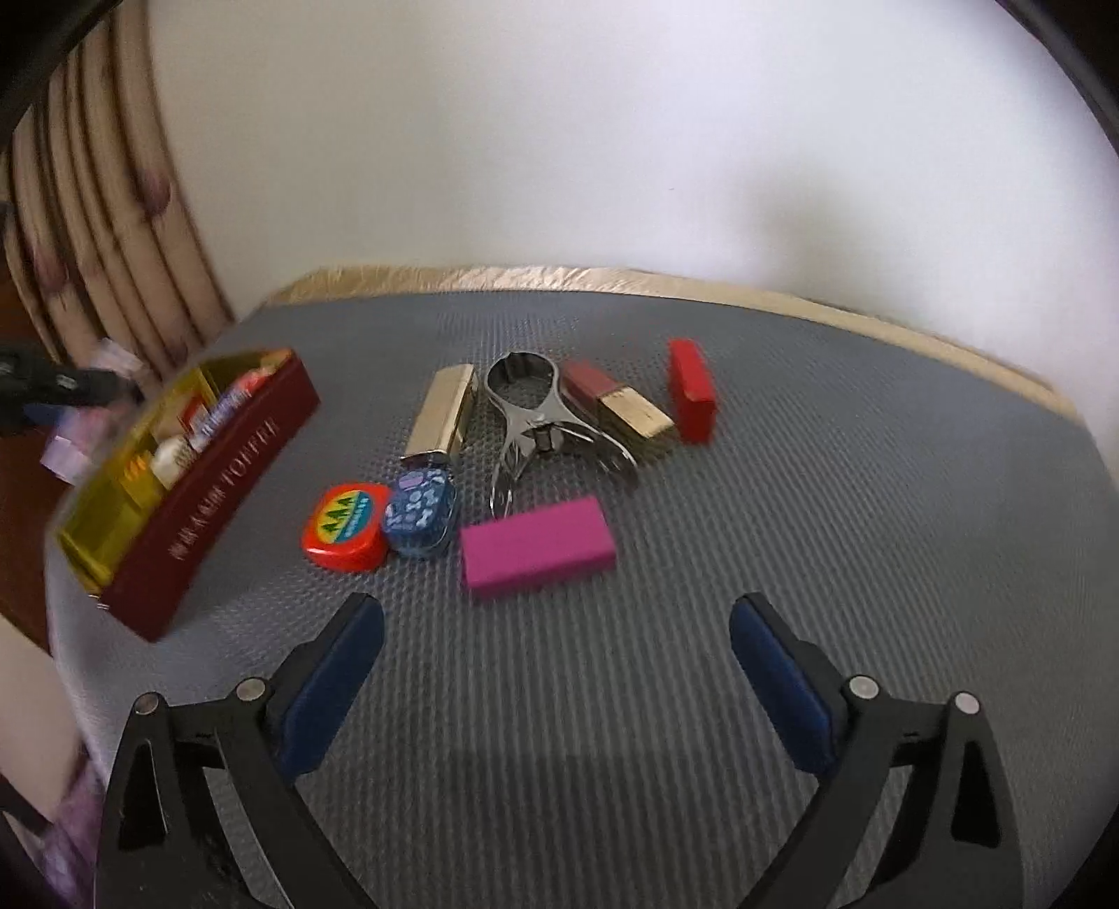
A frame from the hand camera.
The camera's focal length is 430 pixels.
For a grab at the centre of this view, which way should the robot correct to get the grey honeycomb worktop at pixel [805, 503], right or left?
=> right
Which side of the grey honeycomb worktop at pixel [805, 503], right or left from the camera's view, can a gripper come in from sideways with no risk of bumping the shiny metal clamp at pixel [536, 419]?
=> right
